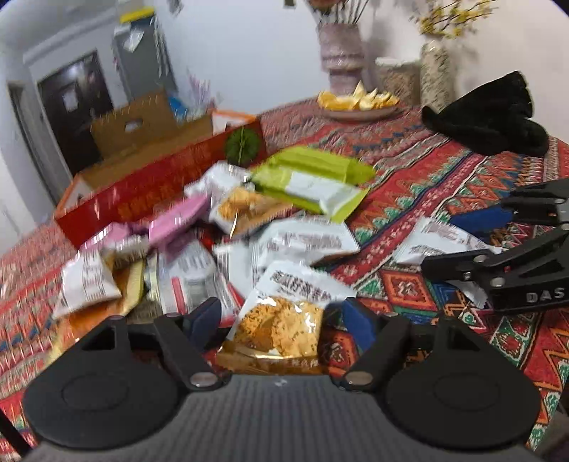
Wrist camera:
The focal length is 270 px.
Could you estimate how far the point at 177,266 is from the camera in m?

0.178

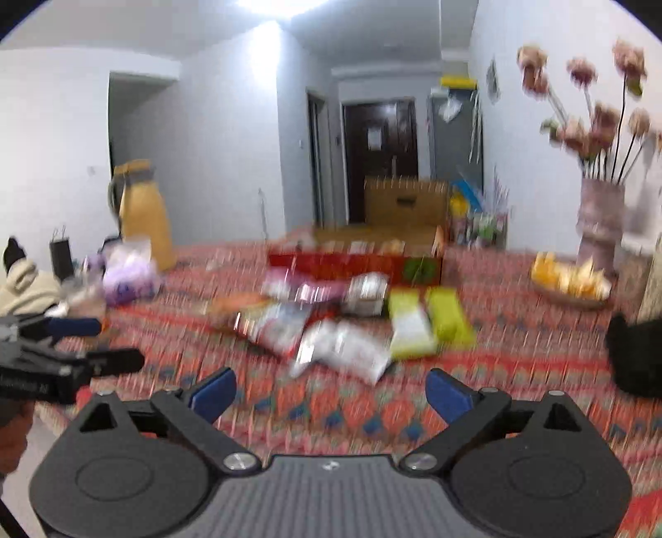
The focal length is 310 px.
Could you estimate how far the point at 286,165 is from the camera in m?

2.942

